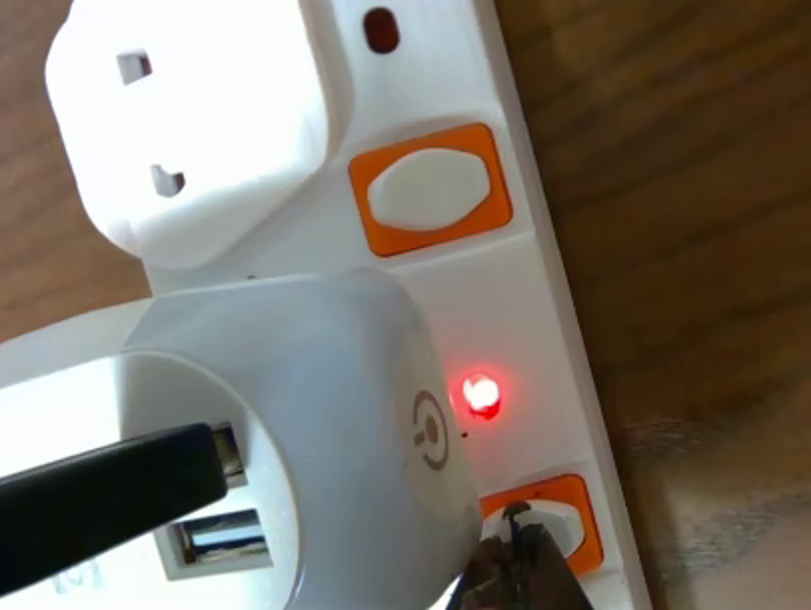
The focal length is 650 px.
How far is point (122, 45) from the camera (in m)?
0.103
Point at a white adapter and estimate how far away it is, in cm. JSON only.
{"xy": [288, 361], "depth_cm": 7.1}
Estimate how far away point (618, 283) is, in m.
0.114
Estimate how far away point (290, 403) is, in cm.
7.0
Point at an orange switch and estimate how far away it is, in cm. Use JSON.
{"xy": [432, 195], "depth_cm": 9.8}
